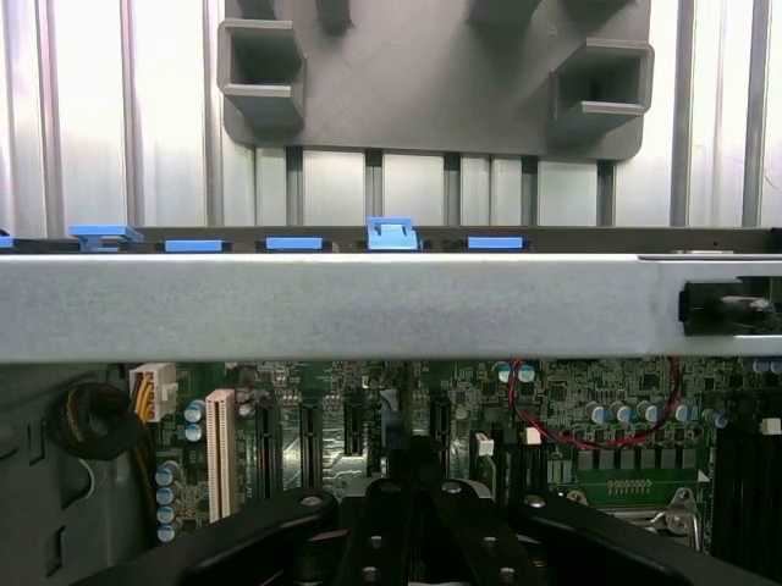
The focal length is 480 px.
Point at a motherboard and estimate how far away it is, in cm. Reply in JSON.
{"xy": [299, 424], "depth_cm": 22.8}
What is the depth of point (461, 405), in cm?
23.2
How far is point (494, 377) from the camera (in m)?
0.231
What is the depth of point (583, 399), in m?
0.233
